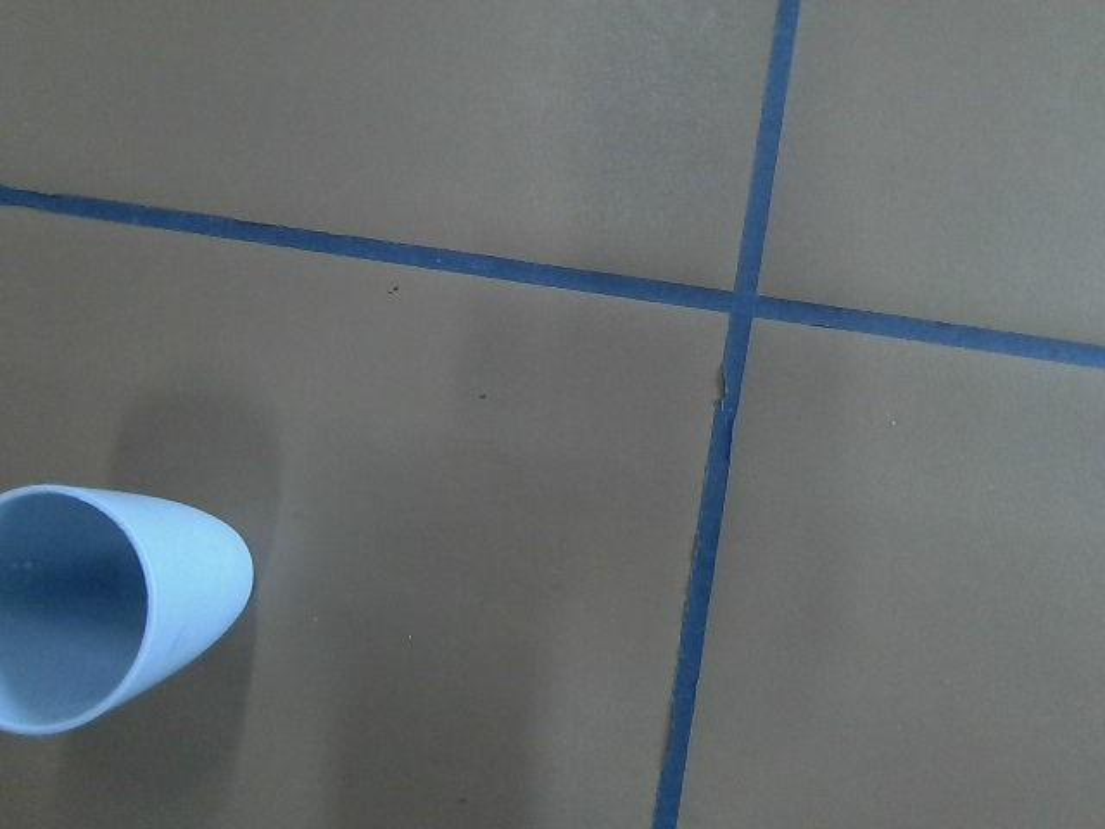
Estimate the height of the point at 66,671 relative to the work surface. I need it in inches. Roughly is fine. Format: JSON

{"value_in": 3}

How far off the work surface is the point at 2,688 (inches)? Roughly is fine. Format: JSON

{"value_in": 4}

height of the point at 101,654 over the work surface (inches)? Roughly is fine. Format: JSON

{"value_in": 2}

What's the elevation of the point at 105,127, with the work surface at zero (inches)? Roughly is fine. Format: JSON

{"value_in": 0}

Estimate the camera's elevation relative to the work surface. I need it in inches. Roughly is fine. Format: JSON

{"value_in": 14}

